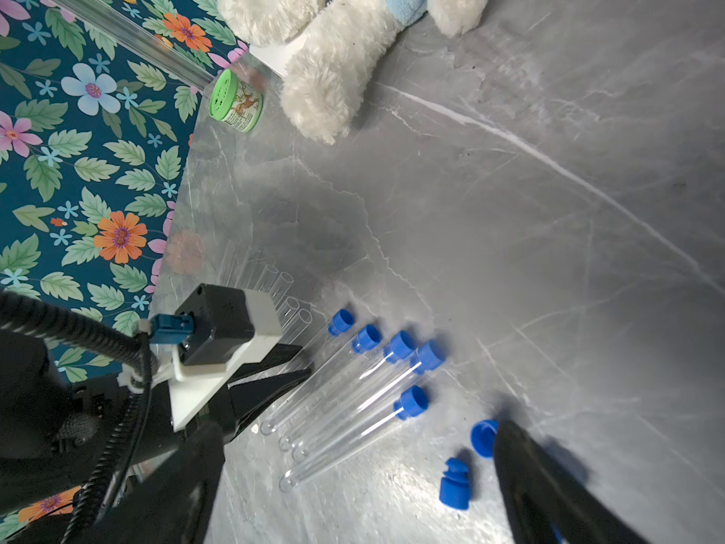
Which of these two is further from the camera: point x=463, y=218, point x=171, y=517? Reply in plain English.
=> point x=463, y=218
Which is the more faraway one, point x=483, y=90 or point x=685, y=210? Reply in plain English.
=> Point x=483, y=90 is deeper.
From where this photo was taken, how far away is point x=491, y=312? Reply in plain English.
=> Approximately 18.5 cm.
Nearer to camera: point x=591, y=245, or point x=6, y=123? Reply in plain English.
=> point x=591, y=245
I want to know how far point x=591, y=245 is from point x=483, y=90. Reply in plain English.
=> Roughly 12.4 cm in a straight line.
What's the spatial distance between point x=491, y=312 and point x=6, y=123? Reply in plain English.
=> About 81.7 cm, straight-line.
